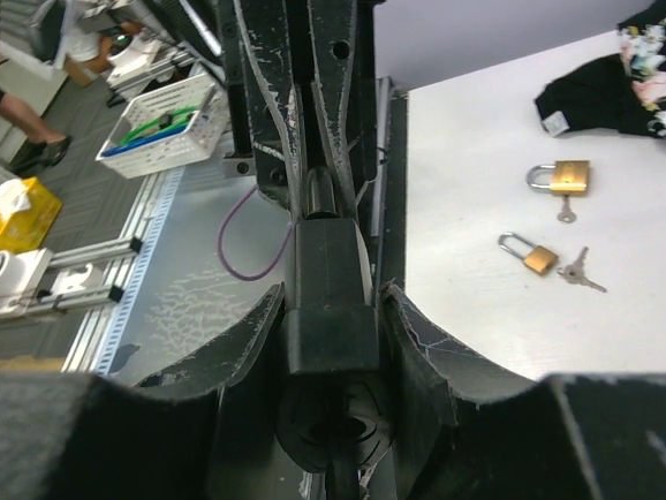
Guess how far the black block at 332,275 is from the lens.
4.5in
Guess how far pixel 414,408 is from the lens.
1.3in
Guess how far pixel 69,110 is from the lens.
157.9in
